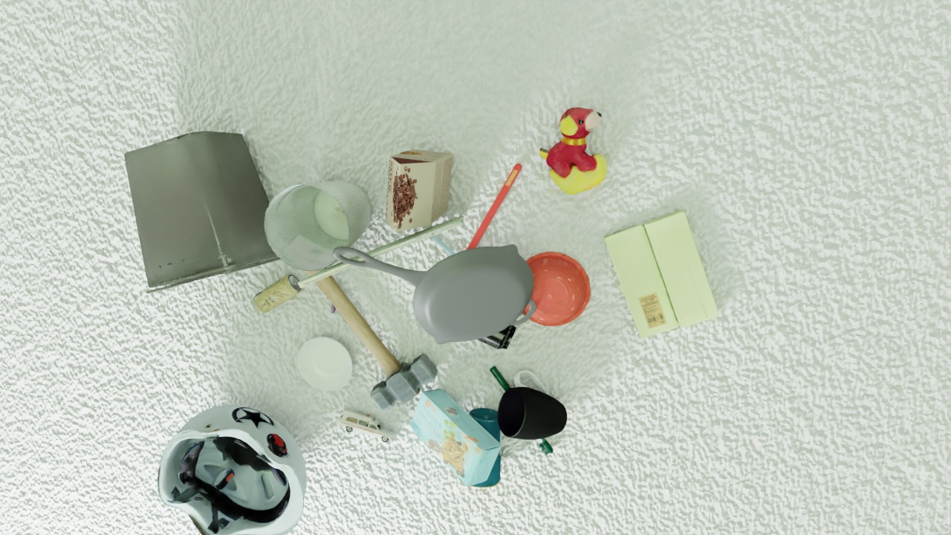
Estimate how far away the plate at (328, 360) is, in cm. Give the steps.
Edges: (296, 363), (352, 363)
True size ≈ 10.2 cm
Size in pixels = 352 − 296 = 56 px
Focal length ≈ 680 px
Depth = focal length × true size / size in pixels = 680 × 10.2 / 56 = 123.9 cm
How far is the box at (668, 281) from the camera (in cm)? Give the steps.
Edges: (647, 222), (682, 327)
True size ≈ 18.0 cm
Size in pixels = √((682 − 647)² + (327 − 222)²) = 111 px
Depth = focal length × true size / size in pixels = 680 × 18.0 / 111 = 110.3 cm
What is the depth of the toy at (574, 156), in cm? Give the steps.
Edges: (573, 107), (573, 194)
True size ≈ 13.6 cm
Size in pixels = 194 − 107 = 87 px
Depth = focal length × true size / size in pixels = 680 × 13.6 / 87 = 106.3 cm
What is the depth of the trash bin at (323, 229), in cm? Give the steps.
Edges: (263, 223), (369, 223)
True size ≈ 17.1 cm
Size in pixels = 369 − 263 = 106 px
Depth = focal length × true size / size in pixels = 680 × 17.1 / 106 = 109.7 cm
